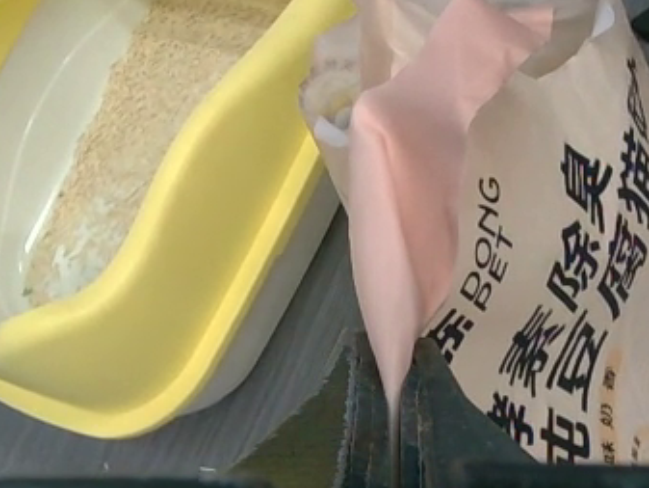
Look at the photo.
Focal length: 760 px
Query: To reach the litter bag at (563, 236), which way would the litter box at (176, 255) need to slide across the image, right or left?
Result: right
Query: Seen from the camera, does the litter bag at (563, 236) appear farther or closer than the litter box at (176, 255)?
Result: closer
